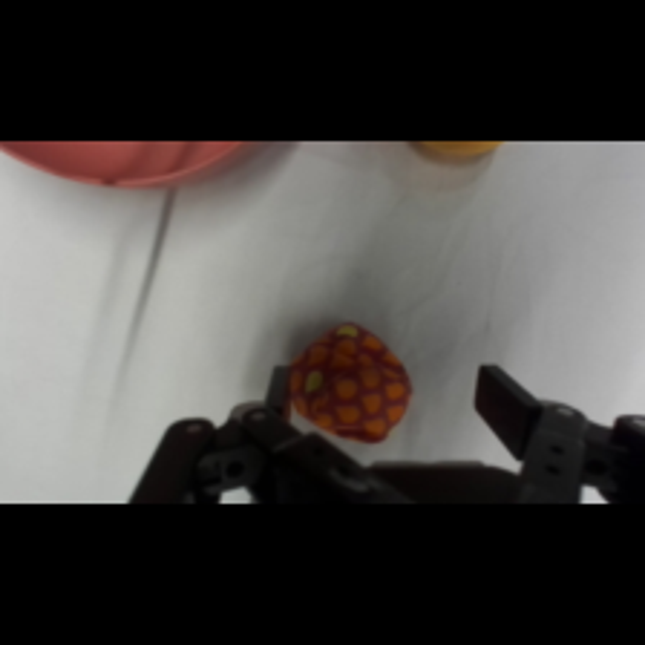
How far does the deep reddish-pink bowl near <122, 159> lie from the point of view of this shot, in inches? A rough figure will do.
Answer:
I'd say 8 inches.
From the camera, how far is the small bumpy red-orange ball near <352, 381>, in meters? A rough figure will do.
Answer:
I'd estimate 0.17 meters.
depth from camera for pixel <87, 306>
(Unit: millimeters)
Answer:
Depth: 211 millimeters.
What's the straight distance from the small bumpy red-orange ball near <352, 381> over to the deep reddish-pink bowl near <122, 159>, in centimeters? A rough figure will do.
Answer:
roughly 17 centimeters
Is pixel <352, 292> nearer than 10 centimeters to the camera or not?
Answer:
no
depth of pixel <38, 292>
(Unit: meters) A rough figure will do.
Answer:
0.21 meters.
